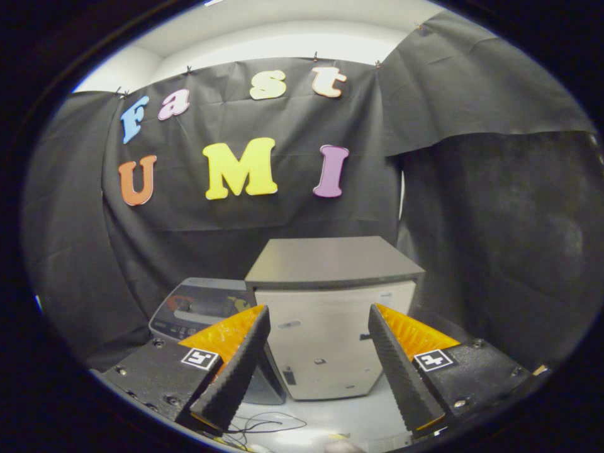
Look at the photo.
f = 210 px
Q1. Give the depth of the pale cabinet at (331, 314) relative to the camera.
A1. Approx. 41.5cm.

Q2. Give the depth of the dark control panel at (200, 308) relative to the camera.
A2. Approx. 64.3cm.

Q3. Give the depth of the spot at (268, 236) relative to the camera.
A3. Approx. 104.1cm.

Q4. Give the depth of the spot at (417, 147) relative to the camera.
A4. Approx. 63.7cm.

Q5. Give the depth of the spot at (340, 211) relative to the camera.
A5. Approx. 106.1cm.

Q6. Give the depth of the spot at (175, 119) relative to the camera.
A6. Approx. 82.0cm.

